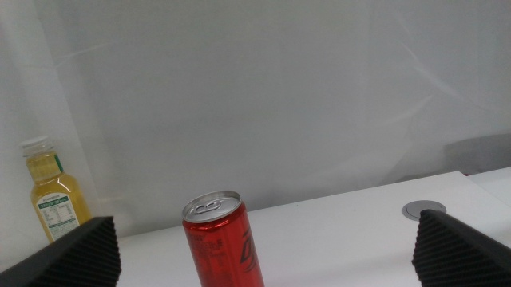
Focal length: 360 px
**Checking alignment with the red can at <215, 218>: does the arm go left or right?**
Left, as far as I can tell.

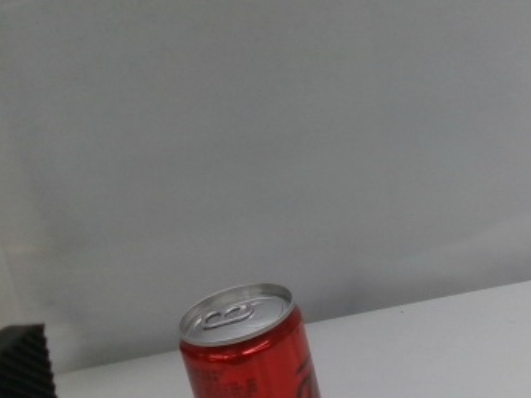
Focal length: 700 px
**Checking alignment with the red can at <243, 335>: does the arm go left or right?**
Left, as far as I can tell.

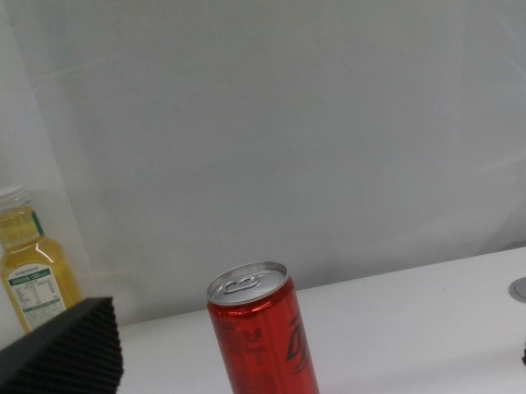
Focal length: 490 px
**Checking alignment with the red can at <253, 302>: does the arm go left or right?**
Left, as far as I can tell.

